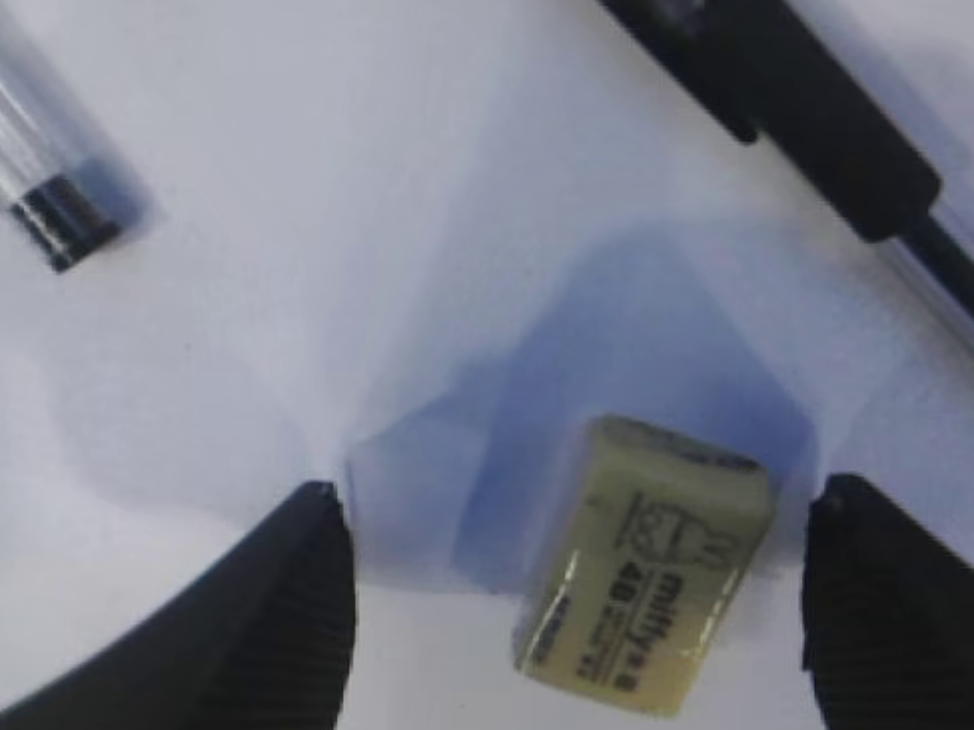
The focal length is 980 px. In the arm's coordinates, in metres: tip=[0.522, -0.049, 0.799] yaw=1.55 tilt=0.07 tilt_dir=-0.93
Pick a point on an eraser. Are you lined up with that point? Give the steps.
Eraser: at (645, 567)
Going straight down, the gripper lands at: (571, 505)
Offset right in the image ≈ 0.009 m
Offset up in the image ≈ -0.002 m
Image right, in the arm's axes = (cos(yaw), sin(yaw)) = (cos(1.55), sin(1.55)) = (0.021, 1.000)
Image up, in the arm's axes = (-sin(yaw), cos(yaw)) = (-1.000, 0.021)
Move = offset right × image right + offset up × image up = 0.009 × (0.021, 1.000) + (-0.002) × (-1.000, 0.021) = (0.002, 0.009) m
Target = tip + move = (0.522, -0.049) + (0.002, 0.009) = (0.524, -0.040) m
Distance to move = √(0.002² + 0.009²) = 0.009 m
Lined up (within 0.02 m)? 0.009 < 0.02, so yes
